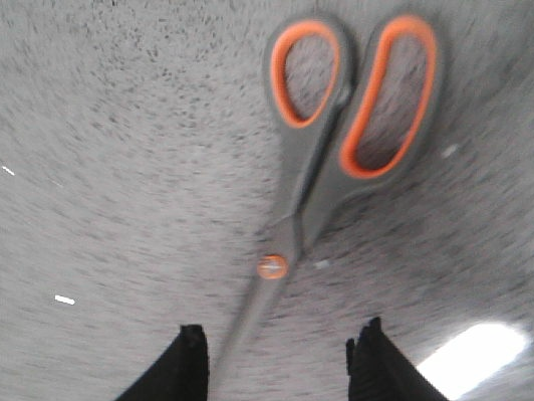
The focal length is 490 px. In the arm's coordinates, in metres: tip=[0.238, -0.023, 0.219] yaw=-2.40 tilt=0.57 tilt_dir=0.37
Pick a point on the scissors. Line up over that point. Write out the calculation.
Scissors: pixel (322, 170)
Spot straight below the gripper: (401, 272)
Error right in the image: about -0.037 m
Error up in the image: about 0.039 m
Image right, in the arm's axes = (cos(yaw), sin(yaw)) = (cos(-2.40), sin(-2.40)) = (-0.737, -0.675)
Image up, in the arm's axes = (-sin(yaw), cos(yaw)) = (0.675, -0.737)
Move = error right * image right + error up * image up = -0.037 * (-0.737, -0.675) + 0.039 * (0.675, -0.737) = (0.054, -0.004) m
Target = tip + move = (0.238, -0.023) + (0.054, -0.004) = (0.292, -0.027) m
Length of the move = sqrt(0.054^2 + (-0.004)^2) = 0.054 m
Lined up before moving (within 0.02 m)? 0.054 >= 0.02, so no
